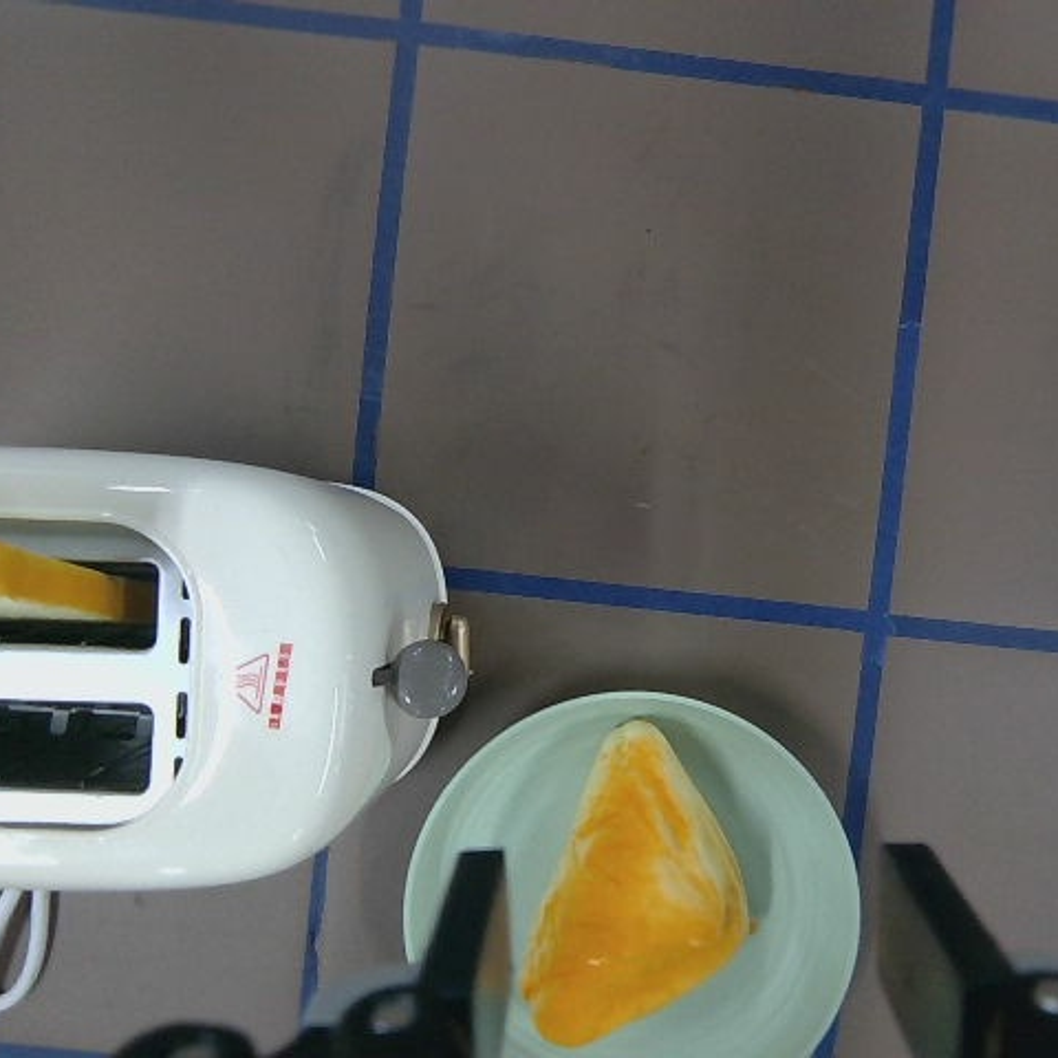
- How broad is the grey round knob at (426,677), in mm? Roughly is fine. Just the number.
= 23
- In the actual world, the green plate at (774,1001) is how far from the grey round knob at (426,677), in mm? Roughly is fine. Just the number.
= 257
